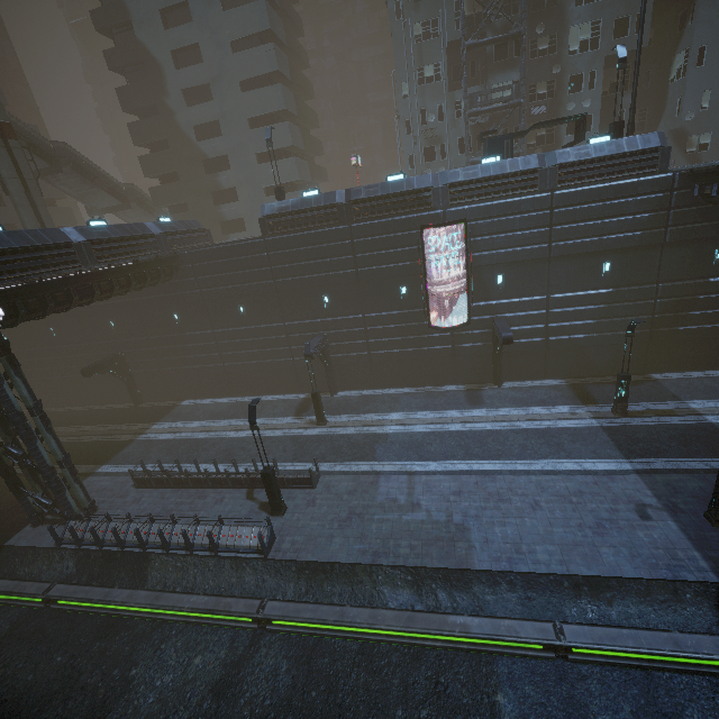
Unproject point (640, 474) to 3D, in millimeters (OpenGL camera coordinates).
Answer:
(12403, -5075, -15844)

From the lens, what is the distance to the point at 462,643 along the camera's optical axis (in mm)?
11648

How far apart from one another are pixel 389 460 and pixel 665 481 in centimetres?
1214

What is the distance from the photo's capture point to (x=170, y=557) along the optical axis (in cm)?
1580

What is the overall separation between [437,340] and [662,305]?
44.0 ft

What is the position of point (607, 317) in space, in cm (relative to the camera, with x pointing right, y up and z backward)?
(1556, 265, -2258)

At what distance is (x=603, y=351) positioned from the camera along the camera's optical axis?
2355 centimetres

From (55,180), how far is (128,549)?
36284mm

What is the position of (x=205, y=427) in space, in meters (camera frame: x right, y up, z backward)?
(-11.17, -4.91, -25.98)

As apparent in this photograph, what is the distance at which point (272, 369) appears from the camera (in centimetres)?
2828

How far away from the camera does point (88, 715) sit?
11562 millimetres

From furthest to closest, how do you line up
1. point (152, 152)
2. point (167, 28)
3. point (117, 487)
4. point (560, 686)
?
1. point (152, 152)
2. point (167, 28)
3. point (117, 487)
4. point (560, 686)

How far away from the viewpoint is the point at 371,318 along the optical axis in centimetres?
2525

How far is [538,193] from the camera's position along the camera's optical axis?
21.0m

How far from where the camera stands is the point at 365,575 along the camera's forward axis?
45.3ft

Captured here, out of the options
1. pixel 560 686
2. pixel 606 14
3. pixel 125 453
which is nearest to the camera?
pixel 560 686

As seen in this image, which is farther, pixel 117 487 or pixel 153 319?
pixel 153 319

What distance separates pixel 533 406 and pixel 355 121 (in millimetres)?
59390

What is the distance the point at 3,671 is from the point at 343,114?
7128 centimetres

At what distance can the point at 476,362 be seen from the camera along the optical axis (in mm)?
25359

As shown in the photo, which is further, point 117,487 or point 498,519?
point 117,487

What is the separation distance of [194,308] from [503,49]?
31549 millimetres

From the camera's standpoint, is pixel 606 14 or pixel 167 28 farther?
pixel 167 28
